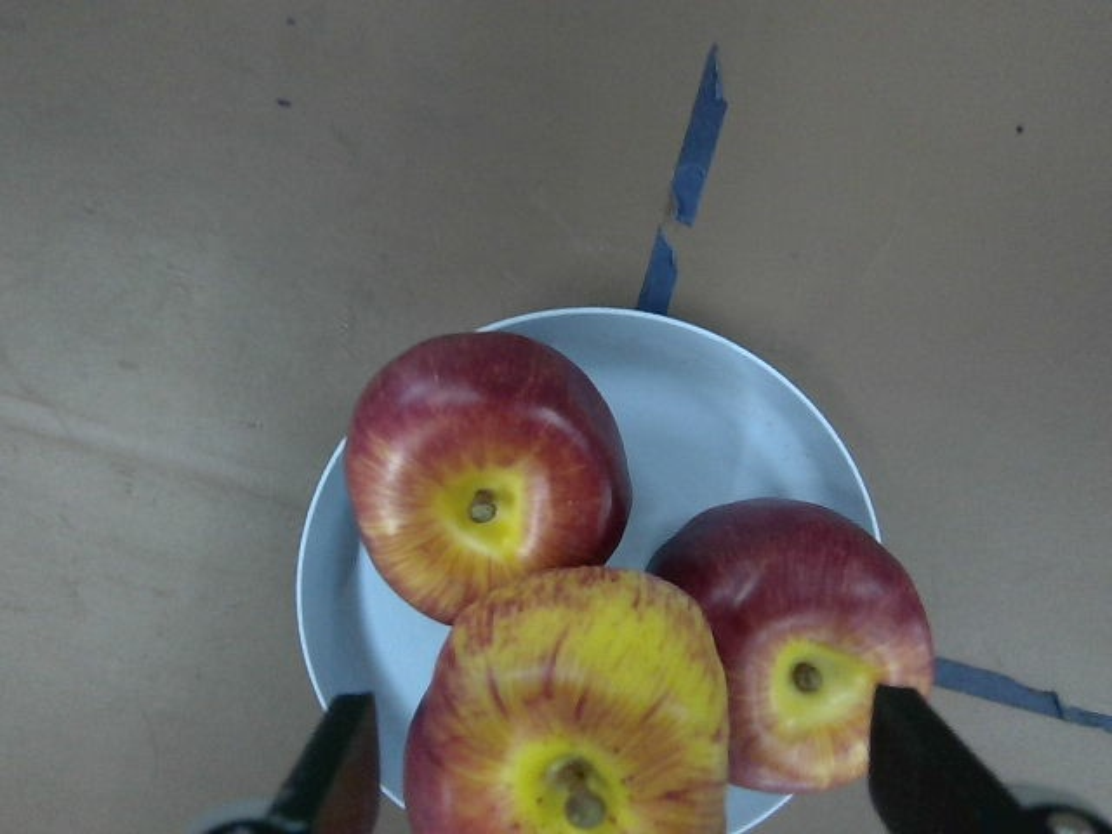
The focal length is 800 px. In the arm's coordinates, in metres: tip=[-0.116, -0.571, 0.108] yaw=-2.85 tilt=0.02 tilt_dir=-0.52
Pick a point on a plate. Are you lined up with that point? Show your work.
Plate: at (716, 426)
Spot straight below the gripper: (620, 713)
Offset right in the image ≈ 0.036 m
Offset up in the image ≈ 0.048 m
Image right, in the arm's axes = (cos(yaw), sin(yaw)) = (cos(-2.85), sin(-2.85)) = (-0.958, -0.287)
Image up, in the arm's axes = (-sin(yaw), cos(yaw)) = (0.287, -0.958)
Move = offset right * image right + offset up * image up = 0.036 * (-0.958, -0.287) + 0.048 * (0.287, -0.958) = (-0.021, -0.056) m
Target = tip + move = (-0.116, -0.571) + (-0.021, -0.056) = (-0.137, -0.627) m
Length of the move = sqrt((-0.021)^2 + (-0.056)^2) = 0.060 m
Lined up (within 0.02 m)? 0.060 >= 0.02, so no
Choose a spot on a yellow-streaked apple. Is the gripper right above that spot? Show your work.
Yellow-streaked apple: at (569, 716)
Spot straight below the gripper: (620, 713)
Offset right in the image ≈ -0.011 m
Offset up in the image ≈ 0.006 m
Image right, in the arm's axes = (cos(yaw), sin(yaw)) = (cos(-2.85), sin(-2.85)) = (-0.958, -0.287)
Image up, in the arm's axes = (-sin(yaw), cos(yaw)) = (0.287, -0.958)
Move = offset right * image right + offset up * image up = -0.011 * (-0.958, -0.287) + 0.006 * (0.287, -0.958) = (0.012, -0.003) m
Target = tip + move = (-0.116, -0.571) + (0.012, -0.003) = (-0.104, -0.574) m
Length of the move = sqrt(0.012^2 + (-0.003)^2) = 0.012 m
Lined up (within 0.02 m)? 0.012 < 0.02, so yes
